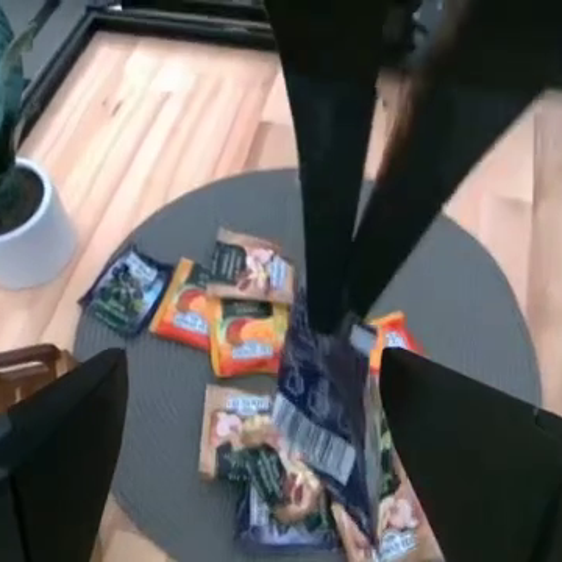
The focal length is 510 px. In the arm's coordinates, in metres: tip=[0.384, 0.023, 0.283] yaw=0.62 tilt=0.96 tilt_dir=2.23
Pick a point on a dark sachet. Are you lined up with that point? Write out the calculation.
Dark sachet: at (323, 375)
Going straight down, the gripper lands at: (251, 554)
Error right in the image ~ 0.015 m
Error up in the image ~ 0.004 m
Image right, in the arm's axes = (cos(yaw), sin(yaw)) = (cos(0.62), sin(0.62)) = (0.814, 0.581)
Image up, in the arm's axes = (-sin(yaw), cos(yaw)) = (-0.581, 0.814)
Move = error right * image right + error up * image up = 0.015 * (0.814, 0.581) + 0.004 * (-0.581, 0.814) = (0.010, 0.012) m
Goal = tip + move = (0.384, 0.023) + (0.010, 0.012) = (0.394, 0.035) m
Length of the move = sqrt(0.010**2 + 0.012**2) = 0.016 m
Lined up (within 0.02 m)? 0.016 < 0.02, so yes
